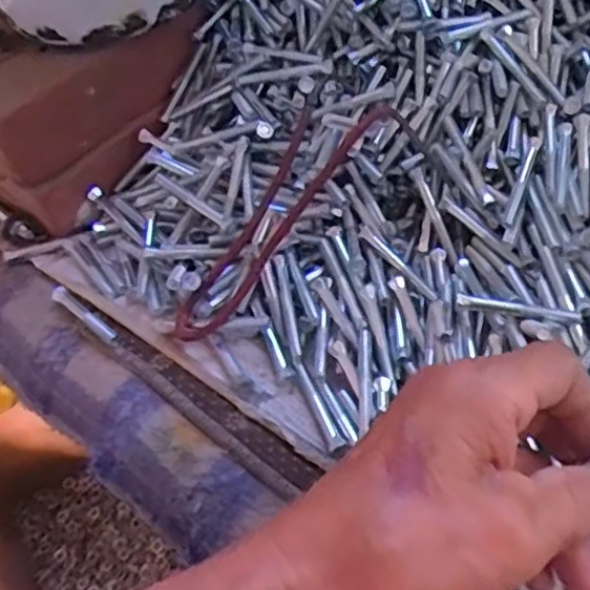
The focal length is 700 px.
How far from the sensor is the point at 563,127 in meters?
0.37

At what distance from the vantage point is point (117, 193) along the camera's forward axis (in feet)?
1.45

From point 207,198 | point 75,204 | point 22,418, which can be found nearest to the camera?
point 207,198

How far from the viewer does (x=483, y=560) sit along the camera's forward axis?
0.666ft

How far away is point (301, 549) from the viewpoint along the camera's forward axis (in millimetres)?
215

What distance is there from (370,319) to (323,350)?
0.03 metres

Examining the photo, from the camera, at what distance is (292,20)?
436 millimetres

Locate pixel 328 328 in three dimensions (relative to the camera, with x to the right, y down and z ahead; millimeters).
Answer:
(18, 17, 371)

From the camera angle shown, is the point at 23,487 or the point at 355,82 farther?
the point at 23,487

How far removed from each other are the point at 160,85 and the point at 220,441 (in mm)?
234

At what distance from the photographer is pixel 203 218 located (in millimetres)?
402

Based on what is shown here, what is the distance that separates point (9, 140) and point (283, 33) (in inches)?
6.94

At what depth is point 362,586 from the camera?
0.20 m

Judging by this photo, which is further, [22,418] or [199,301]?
[22,418]

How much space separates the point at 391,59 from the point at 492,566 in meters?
0.31

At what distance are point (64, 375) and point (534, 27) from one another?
0.33 metres

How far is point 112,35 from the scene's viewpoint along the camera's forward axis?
39.9 centimetres

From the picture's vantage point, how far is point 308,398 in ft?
1.16

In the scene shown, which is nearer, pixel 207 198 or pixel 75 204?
pixel 207 198

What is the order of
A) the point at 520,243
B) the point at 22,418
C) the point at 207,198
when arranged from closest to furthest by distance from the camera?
the point at 520,243, the point at 207,198, the point at 22,418

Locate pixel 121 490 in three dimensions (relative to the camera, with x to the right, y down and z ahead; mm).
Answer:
(-85, 95, 360)

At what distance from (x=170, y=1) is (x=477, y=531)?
328 mm

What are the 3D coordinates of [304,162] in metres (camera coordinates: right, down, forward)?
(0.006, -0.077, 0.399)
